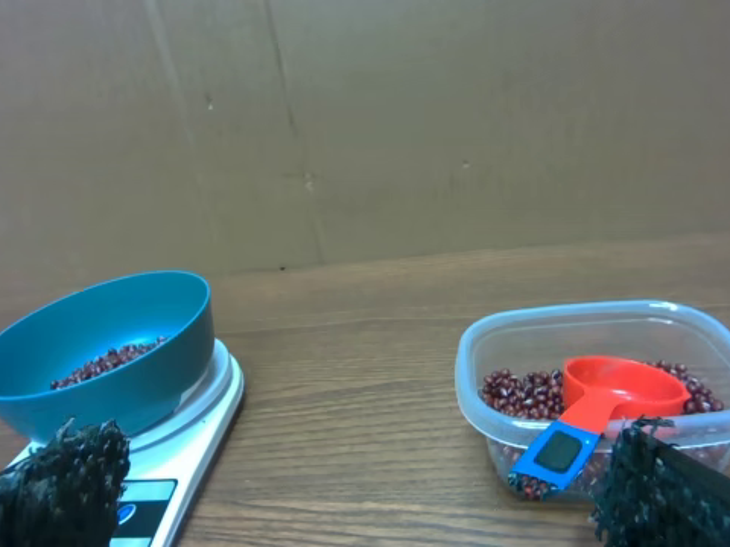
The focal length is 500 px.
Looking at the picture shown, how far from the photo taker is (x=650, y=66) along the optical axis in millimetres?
500

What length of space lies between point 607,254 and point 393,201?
25.5cm

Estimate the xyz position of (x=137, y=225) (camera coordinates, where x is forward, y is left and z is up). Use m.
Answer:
(0.681, 0.313, 0.066)

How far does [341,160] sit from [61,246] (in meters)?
0.44

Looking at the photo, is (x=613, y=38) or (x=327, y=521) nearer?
(x=327, y=521)

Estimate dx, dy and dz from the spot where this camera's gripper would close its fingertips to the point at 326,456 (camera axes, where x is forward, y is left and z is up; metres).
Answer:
(0.255, 0.028, -0.095)

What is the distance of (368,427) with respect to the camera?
0.37 metres

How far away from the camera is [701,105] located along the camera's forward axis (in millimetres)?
509

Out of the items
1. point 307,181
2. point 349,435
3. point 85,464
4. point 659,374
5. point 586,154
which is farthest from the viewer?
point 307,181

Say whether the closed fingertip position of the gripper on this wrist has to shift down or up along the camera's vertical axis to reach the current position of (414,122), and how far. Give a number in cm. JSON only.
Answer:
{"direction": "up", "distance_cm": 20.7}

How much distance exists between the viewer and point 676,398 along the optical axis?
0.27m

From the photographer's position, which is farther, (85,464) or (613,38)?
(613,38)

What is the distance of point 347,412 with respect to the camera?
38.7cm

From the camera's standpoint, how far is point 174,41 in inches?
22.16

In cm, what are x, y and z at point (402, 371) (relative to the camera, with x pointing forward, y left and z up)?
(42.4, -3.2, -8.4)

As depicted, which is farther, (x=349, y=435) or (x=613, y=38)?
(x=613, y=38)

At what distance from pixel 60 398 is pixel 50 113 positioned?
1.594ft

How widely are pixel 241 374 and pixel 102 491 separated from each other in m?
0.35

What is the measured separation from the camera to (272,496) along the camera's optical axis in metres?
0.33

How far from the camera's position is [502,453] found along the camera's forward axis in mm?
271

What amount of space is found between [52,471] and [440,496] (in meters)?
0.27

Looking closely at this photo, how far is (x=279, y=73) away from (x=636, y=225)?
1.482 feet

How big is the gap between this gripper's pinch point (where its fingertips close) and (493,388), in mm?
261

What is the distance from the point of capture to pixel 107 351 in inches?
17.27

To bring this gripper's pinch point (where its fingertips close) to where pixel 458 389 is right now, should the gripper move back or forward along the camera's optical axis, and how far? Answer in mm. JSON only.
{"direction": "forward", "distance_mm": 189}

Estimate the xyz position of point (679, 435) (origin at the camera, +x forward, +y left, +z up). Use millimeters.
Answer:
(231, -150, -77)

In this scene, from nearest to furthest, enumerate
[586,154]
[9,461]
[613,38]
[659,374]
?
[659,374], [9,461], [613,38], [586,154]
